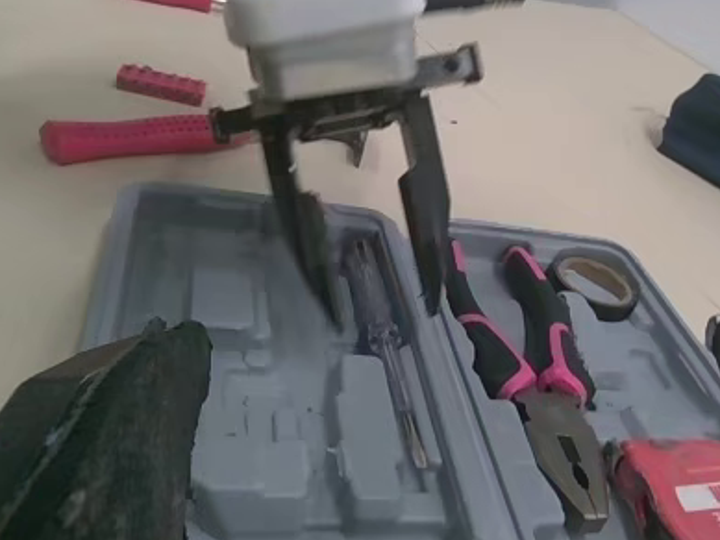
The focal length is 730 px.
- the slim screwdriver at 389,355 range from camera: 262 mm.
- farther item, pixel 261,121 vs pixel 69,87: Pixel 69,87.
- distance from camera to pixel 485,363: 264 mm.
- pixel 191,165 distance from viewpoint: 365 mm.
- viewer distance to pixel 182,285: 272 mm.
- z offset pixel 411,219 from pixel 537,507: 41 mm.
- 3D distance between pixel 411,219 and the slim screwdriver at 389,355: 50 mm.
- point-to-point distance pixel 191,165–pixel 537,507: 238 mm.
